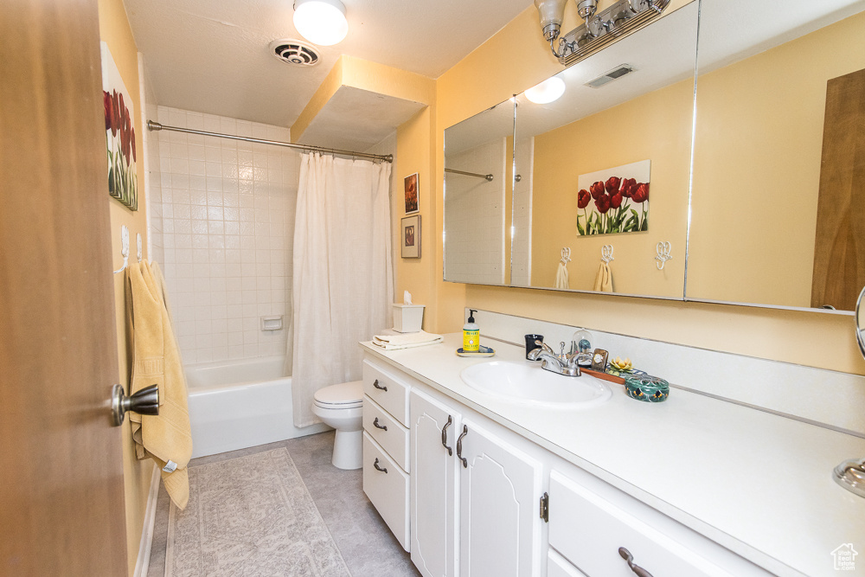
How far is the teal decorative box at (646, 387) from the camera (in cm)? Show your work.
Edges: (624, 384), (669, 391)
True size ≈ 12.9 cm
Apparent size = sqrt((669 - 624)^2 + (391 - 384)^2) = 46 px
Focal length ≈ 380 px
Distance from the camera = focal length * true size / apparent size = 380 * 12.9 / 46 = 106.6 cm
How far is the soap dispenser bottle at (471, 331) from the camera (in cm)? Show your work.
Edges: (471, 309), (470, 352)
True size ≈ 18.4 cm
Apparent size = sqrt((471 - 470)^2 + (352 - 309)^2) = 43 px
Distance from the camera = focal length * true size / apparent size = 380 * 18.4 / 43 = 162.6 cm
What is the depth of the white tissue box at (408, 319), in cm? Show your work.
Edges: (392, 317), (423, 317)
True size ≈ 17.8 cm
Apparent size = 423 - 392 = 31 px
Distance from the camera = focal length * true size / apparent size = 380 * 17.8 / 31 = 218.2 cm
